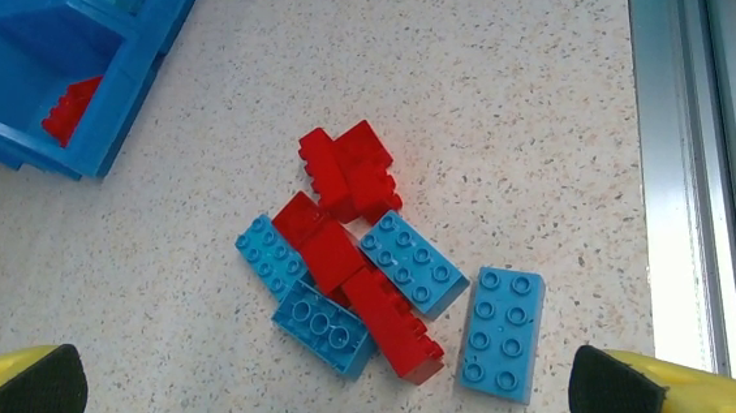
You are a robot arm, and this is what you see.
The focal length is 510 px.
> To reach the light blue brick @ (418, 270) in this image, which way should the red lego @ (413, 355) go vertically?
up
> Which way should the gripper move sideways to get away from the light blue brick @ (418, 270), left or right?
left
> Is the gripper to the right or left of the red lego @ (413, 355) in the image?
left
> Picture the gripper moving 30 centimetres forward the way it points: would its fingertips end up short of the light blue brick @ (418, 270)? (Y/N)
N.
